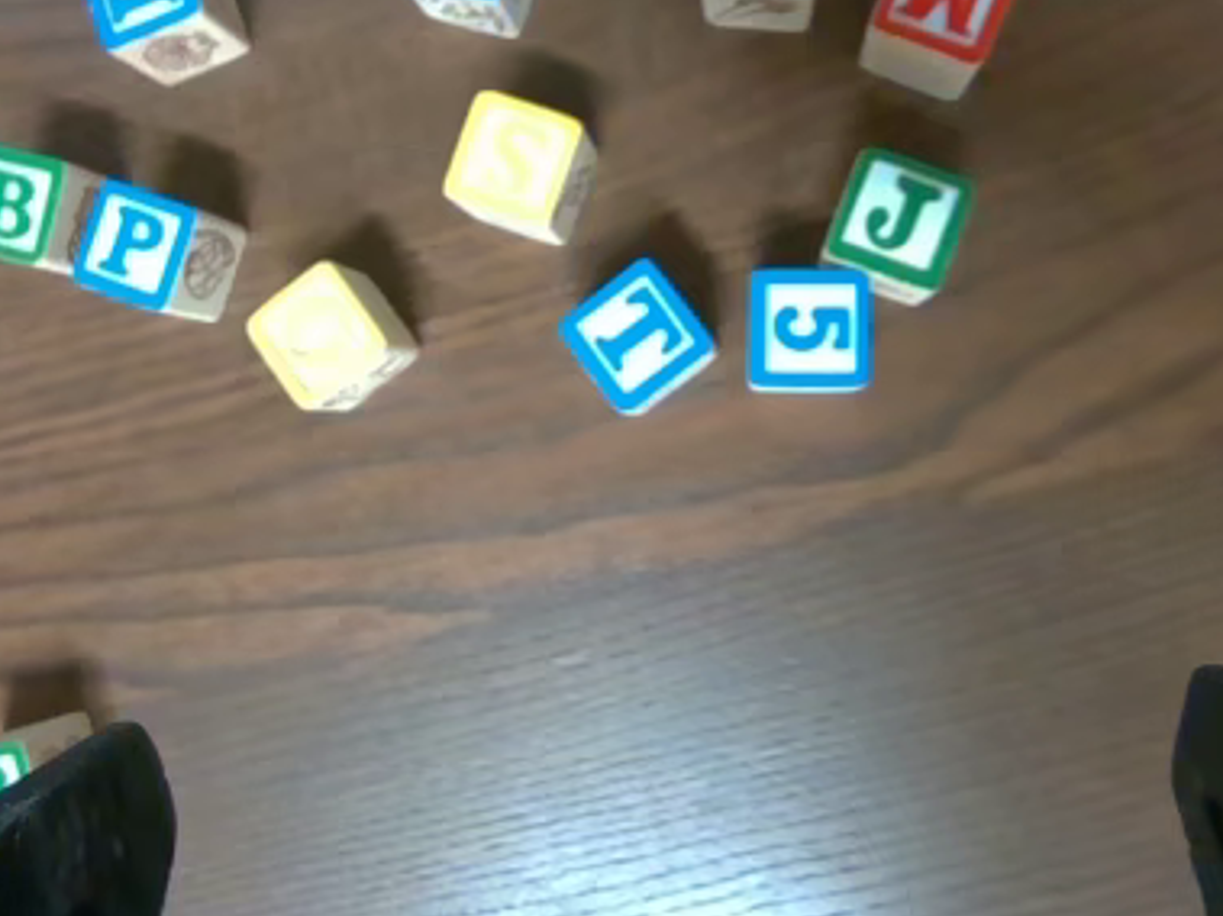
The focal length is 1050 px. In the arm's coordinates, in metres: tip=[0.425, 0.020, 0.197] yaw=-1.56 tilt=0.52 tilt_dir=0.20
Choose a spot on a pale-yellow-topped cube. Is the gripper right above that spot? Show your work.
Pale-yellow-topped cube: pixel (524, 166)
Spot straight below the gripper: (717, 587)
Offset right in the picture ≈ -0.049 m
Offset up in the picture ≈ 0.112 m
Picture right, in the arm's axes = (cos(yaw), sin(yaw)) = (cos(-1.56), sin(-1.56)) = (0.011, -1.000)
Picture up, in the arm's axes = (-sin(yaw), cos(yaw)) = (1.000, 0.011)
Move = offset right × picture right + offset up × picture up = -0.049 × (0.011, -1.000) + 0.112 × (1.000, 0.011) = (0.111, 0.050) m
Target = tip + move = (0.425, 0.020) + (0.111, 0.050) = (0.536, 0.070) m
Distance to move = √(0.111² + 0.050²) = 0.122 m
Lined up (within 0.02 m)? 0.122 ≥ 0.02, so no
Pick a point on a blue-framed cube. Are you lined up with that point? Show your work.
Blue-framed cube: pixel (637, 337)
Spot straight below the gripper: (717, 587)
Offset right in the picture ≈ -0.019 m
Offset up in the picture ≈ 0.066 m
Picture right, in the arm's axes = (cos(yaw), sin(yaw)) = (cos(-1.56), sin(-1.56)) = (0.011, -1.000)
Picture up, in the arm's axes = (-sin(yaw), cos(yaw)) = (1.000, 0.011)
Move = offset right × picture right + offset up × picture up = -0.019 × (0.011, -1.000) + 0.066 × (1.000, 0.011) = (0.066, 0.020) m
Target = tip + move = (0.425, 0.020) + (0.066, 0.020) = (0.491, 0.040) m
Distance to move = √(0.066² + 0.020²) = 0.069 m
Lined up (within 0.02 m)? 0.069 ≥ 0.02, so no
